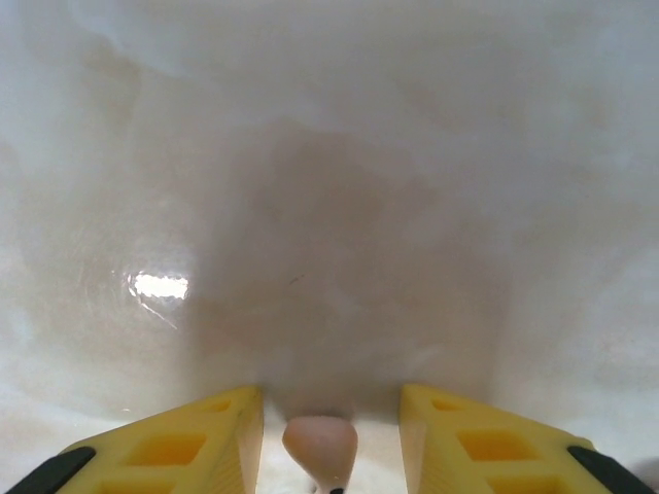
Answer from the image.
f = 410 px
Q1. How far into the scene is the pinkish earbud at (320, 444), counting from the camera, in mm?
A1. Around 83 millimetres

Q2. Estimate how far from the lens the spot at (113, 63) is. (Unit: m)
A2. Around 0.068 metres

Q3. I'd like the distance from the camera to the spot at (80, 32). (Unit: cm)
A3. Around 6.6 centimetres

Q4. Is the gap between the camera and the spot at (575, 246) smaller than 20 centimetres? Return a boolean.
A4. True

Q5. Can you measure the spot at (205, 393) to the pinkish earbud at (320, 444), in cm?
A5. Around 2.9 centimetres

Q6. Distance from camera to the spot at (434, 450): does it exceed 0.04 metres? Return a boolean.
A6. True

